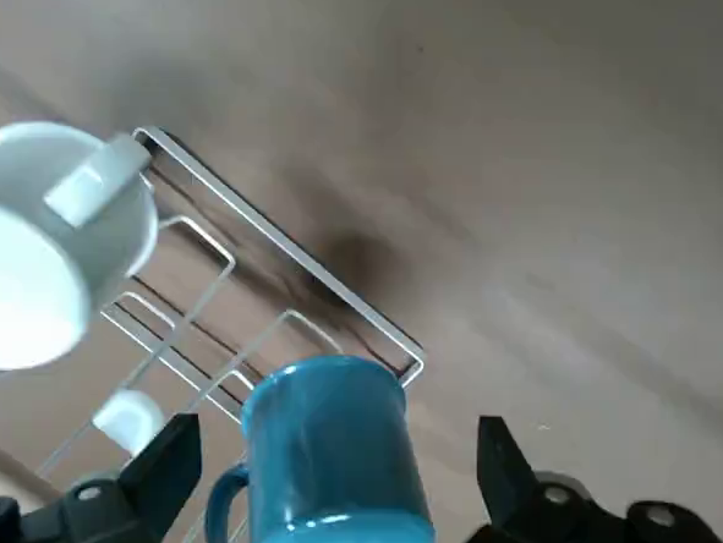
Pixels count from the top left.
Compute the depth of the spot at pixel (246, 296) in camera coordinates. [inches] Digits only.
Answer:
12.5
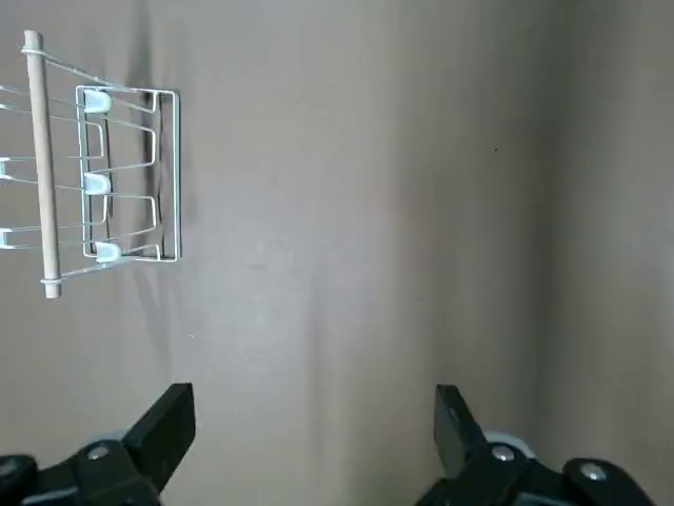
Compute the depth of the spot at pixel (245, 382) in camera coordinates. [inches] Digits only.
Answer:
24.2
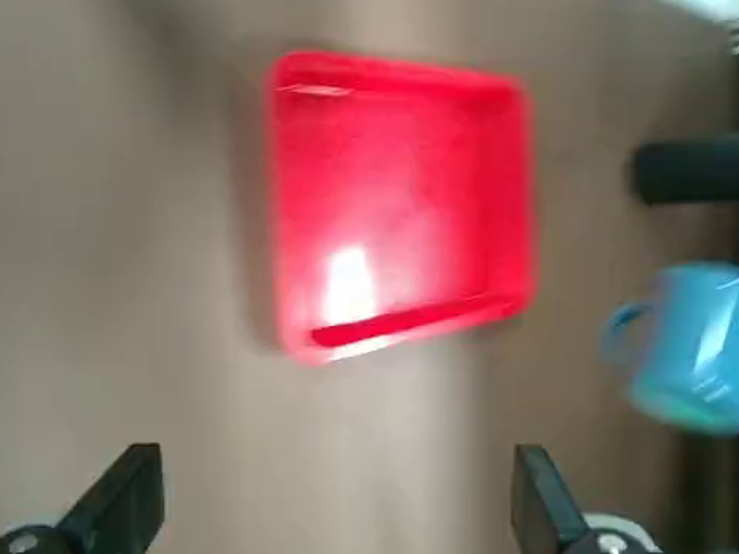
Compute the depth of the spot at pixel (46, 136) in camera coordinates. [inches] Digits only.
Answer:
15.8
